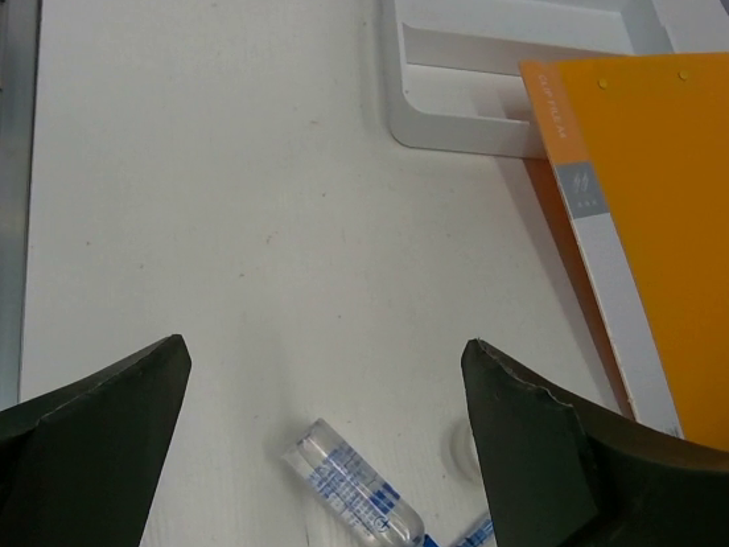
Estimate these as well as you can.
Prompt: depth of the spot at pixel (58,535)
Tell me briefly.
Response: Close to 81 mm.

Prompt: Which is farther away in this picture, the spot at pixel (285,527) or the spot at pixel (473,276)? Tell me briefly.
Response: the spot at pixel (473,276)

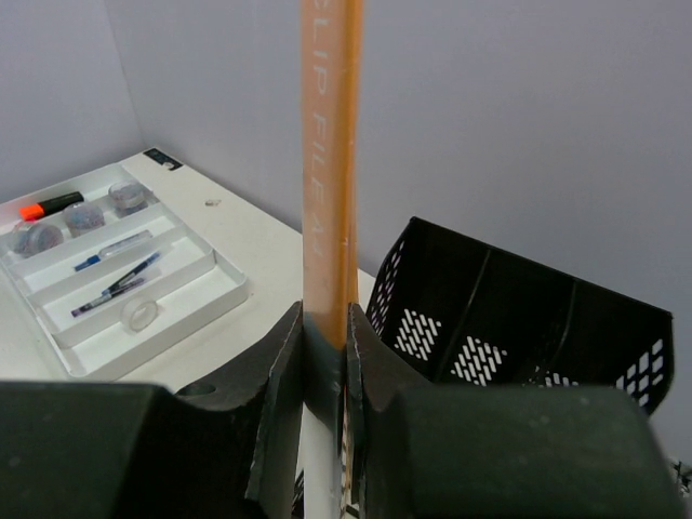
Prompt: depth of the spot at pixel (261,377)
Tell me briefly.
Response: Close to 82 mm.

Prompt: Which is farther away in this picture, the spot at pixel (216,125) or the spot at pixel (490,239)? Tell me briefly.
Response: the spot at pixel (216,125)

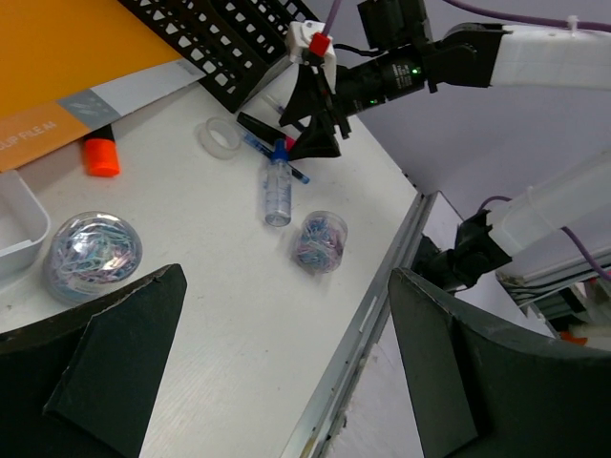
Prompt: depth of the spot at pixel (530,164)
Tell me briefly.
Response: Close to 746 mm.

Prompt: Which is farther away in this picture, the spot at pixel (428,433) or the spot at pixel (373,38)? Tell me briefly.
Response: the spot at pixel (373,38)

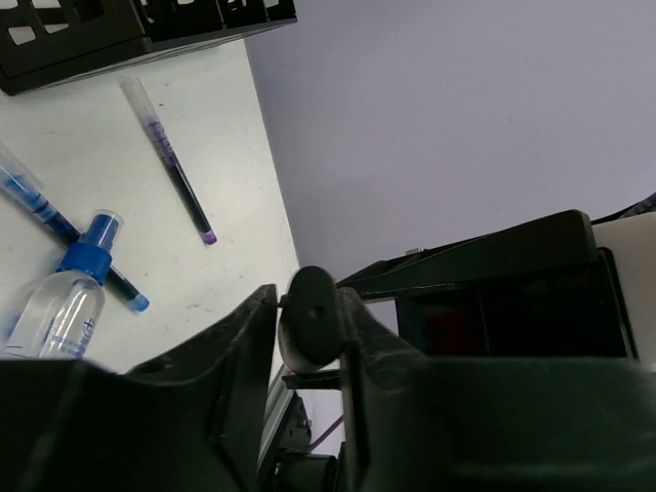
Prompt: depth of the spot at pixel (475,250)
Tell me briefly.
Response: Close to 163 mm.

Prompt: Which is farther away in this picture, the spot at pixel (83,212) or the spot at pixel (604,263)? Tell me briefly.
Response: the spot at pixel (83,212)

